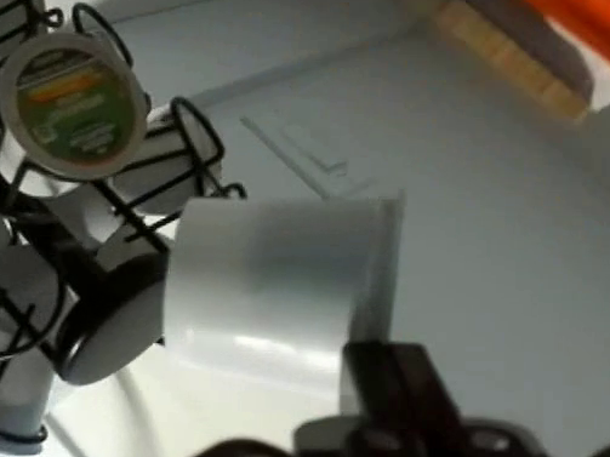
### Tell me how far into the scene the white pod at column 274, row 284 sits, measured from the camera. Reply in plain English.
Roughly 17.5 cm.

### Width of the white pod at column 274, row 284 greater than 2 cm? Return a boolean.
true

